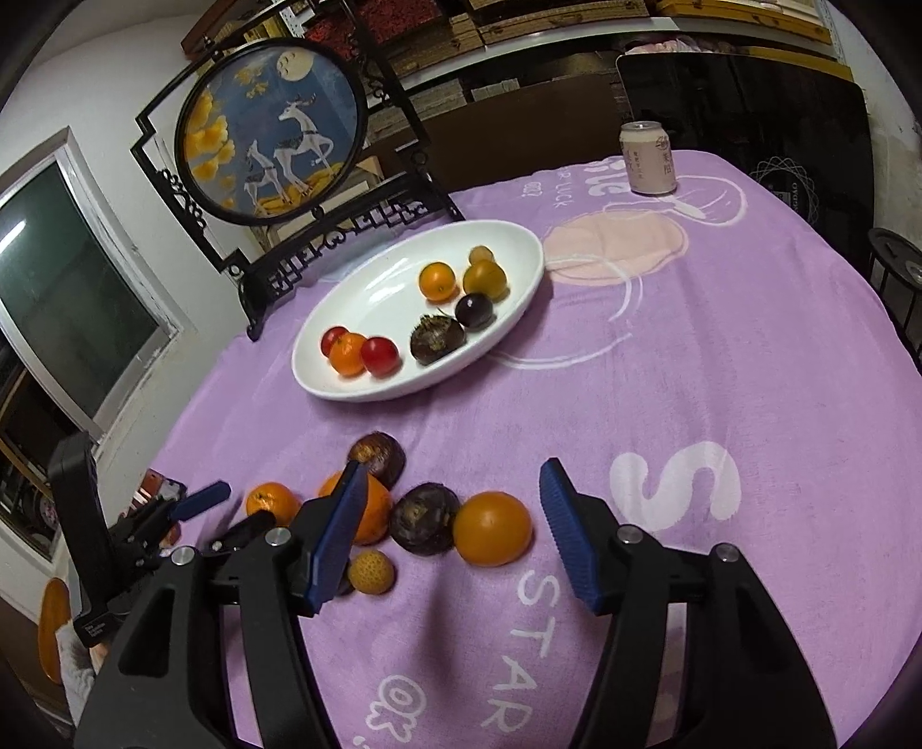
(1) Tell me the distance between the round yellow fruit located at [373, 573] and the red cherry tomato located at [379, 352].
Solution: Measured in 3D, the distance from the round yellow fruit located at [373, 573] to the red cherry tomato located at [379, 352] is 16.4 centimeters.
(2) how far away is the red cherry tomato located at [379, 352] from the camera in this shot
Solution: The red cherry tomato located at [379, 352] is at a depth of 27.1 centimeters.
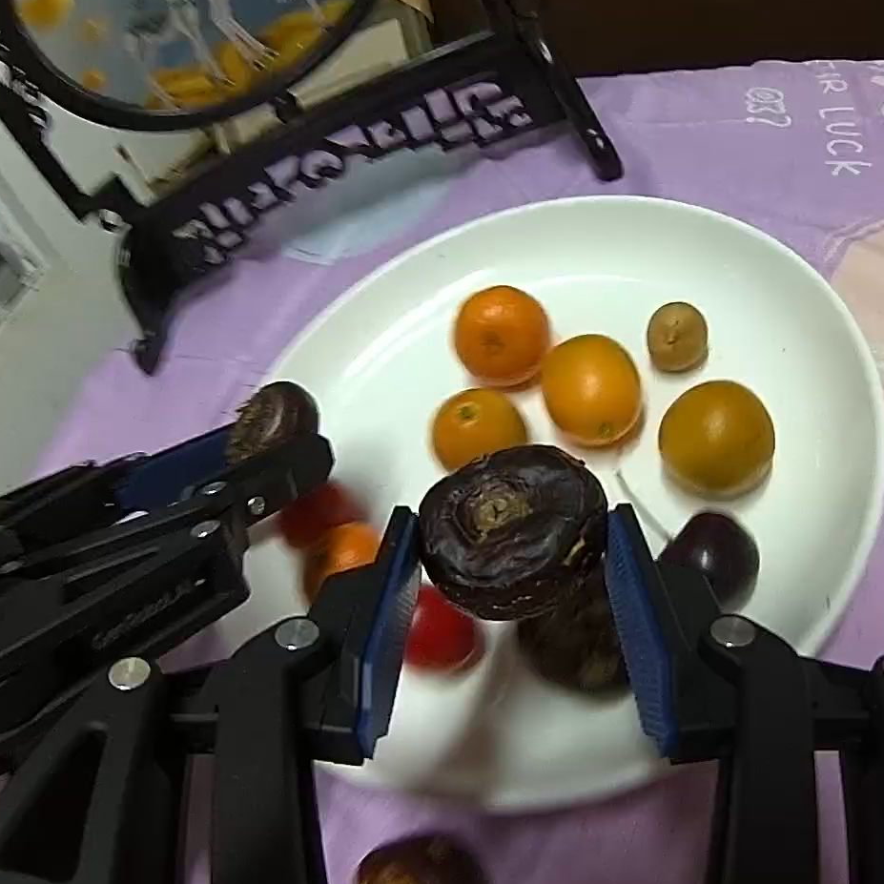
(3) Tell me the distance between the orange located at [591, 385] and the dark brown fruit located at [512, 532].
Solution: Measured in 3D, the distance from the orange located at [591, 385] to the dark brown fruit located at [512, 532] is 9.2 centimeters.
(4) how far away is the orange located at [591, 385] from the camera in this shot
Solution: The orange located at [591, 385] is at a depth of 19.7 centimeters.
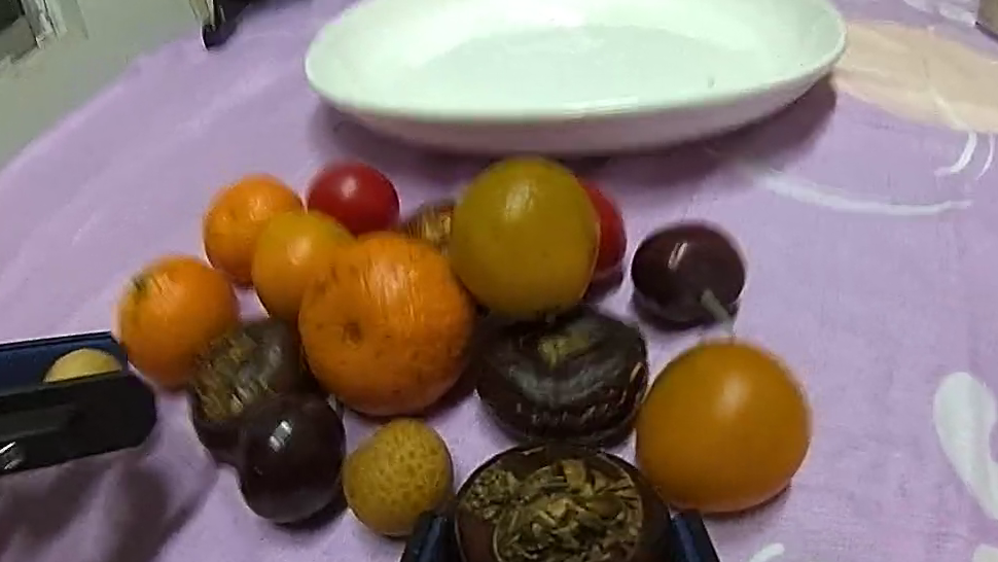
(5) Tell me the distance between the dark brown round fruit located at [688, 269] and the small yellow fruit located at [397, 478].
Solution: Measured in 3D, the distance from the dark brown round fruit located at [688, 269] to the small yellow fruit located at [397, 478] is 8.9 centimeters.
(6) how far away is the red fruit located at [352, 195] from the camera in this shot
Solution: The red fruit located at [352, 195] is at a depth of 19.2 centimeters.
